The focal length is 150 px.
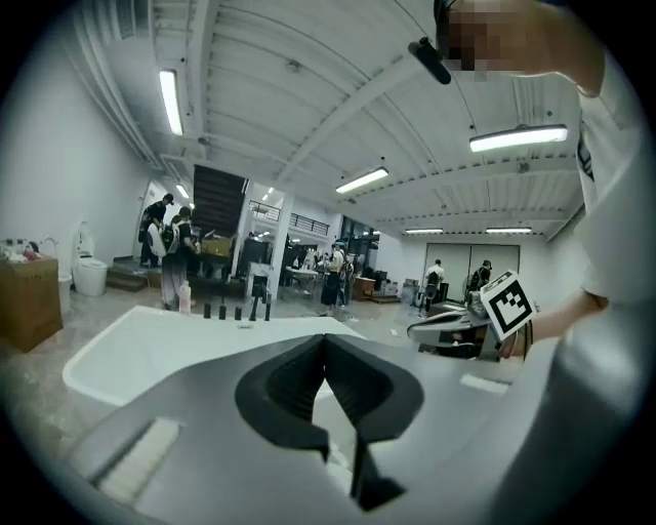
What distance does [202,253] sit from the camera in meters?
2.41

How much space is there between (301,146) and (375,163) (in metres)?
1.34

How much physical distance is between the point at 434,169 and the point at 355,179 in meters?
1.45

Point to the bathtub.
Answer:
(175, 342)

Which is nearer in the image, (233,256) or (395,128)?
(395,128)

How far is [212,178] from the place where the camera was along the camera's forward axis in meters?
3.13

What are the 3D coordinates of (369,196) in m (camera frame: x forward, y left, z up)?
(3.647, -1.136, 1.604)

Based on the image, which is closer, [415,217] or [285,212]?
[285,212]

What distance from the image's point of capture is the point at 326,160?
265.7 cm

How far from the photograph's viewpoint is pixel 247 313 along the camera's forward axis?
2.45 meters

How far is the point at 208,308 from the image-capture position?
0.83 meters

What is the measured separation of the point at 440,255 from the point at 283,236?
5808 mm

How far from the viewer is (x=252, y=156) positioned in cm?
267.7

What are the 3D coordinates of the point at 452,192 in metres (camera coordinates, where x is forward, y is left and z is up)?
(2.579, -2.727, 1.443)

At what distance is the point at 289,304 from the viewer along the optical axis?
3.45 meters

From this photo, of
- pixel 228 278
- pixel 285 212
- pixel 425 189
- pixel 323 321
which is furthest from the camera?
pixel 285 212

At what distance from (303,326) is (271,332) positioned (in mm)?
276

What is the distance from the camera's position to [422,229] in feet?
15.20
